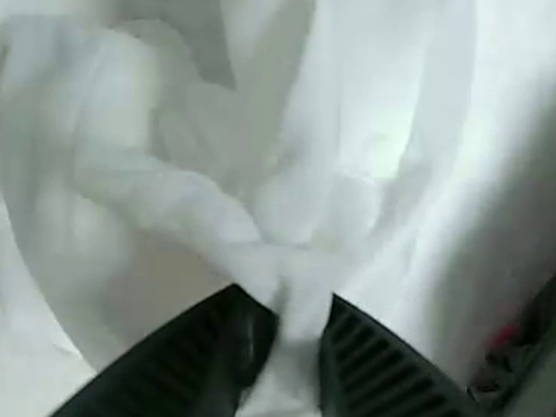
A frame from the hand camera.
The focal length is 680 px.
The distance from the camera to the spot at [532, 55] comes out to 0.187 metres.
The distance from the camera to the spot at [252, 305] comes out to 0.127 metres.
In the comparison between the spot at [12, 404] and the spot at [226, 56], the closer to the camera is the spot at [226, 56].
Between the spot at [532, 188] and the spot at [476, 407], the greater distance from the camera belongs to the spot at [532, 188].
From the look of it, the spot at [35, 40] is 0.183 metres from the camera.
